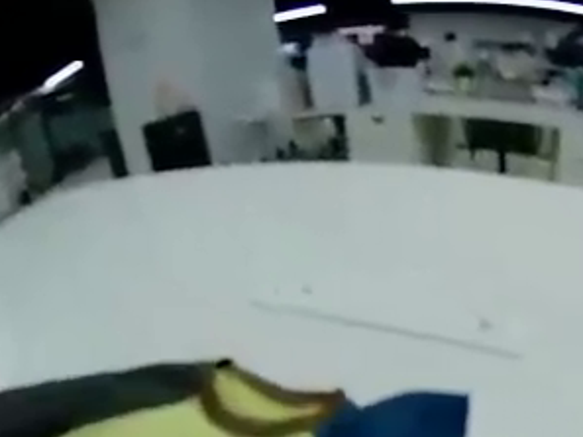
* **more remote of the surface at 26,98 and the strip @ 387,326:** the surface at 26,98
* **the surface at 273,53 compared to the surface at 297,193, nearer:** the surface at 297,193
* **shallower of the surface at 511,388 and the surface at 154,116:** the surface at 511,388
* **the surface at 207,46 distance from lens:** 2.71 m
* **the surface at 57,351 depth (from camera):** 0.46 m
